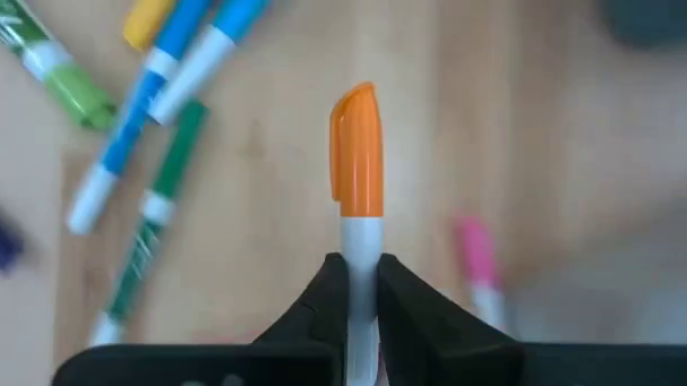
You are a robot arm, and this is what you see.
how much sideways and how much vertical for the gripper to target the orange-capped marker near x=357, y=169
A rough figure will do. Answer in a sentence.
Relative to where the gripper currently aims, the orange-capped marker near x=357, y=169 lies 0 cm left and 3 cm up.
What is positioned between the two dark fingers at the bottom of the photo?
A white marker with an orange cap is between the two dark fingers.
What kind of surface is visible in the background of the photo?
A light wooden surface.
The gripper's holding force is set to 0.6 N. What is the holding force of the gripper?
The holding force of the gripper is 0.6 N.
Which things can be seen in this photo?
The photo shows a black gripper, an orange-capped marker, several blue, green and pink markers, a yellow item, and a wooden surface.
